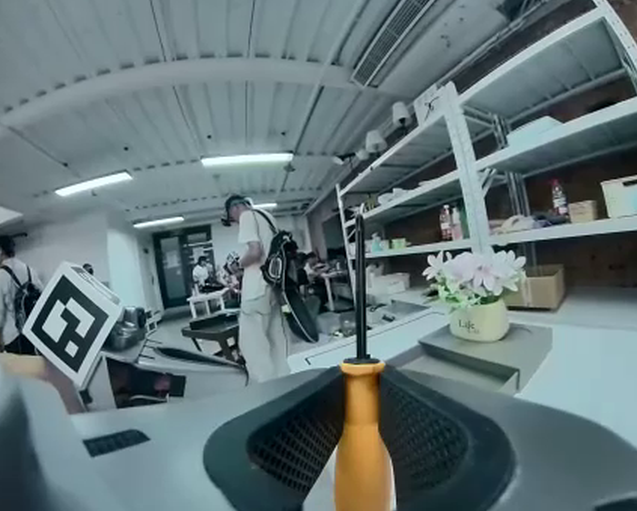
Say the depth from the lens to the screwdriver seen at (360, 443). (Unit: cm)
~9.4 cm
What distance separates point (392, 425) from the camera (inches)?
~3.4 in
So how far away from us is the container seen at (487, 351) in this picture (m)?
~0.324 m
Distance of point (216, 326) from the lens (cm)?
~181.8 cm
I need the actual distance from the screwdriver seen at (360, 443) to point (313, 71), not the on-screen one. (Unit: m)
~2.429 m
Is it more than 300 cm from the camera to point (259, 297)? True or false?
False
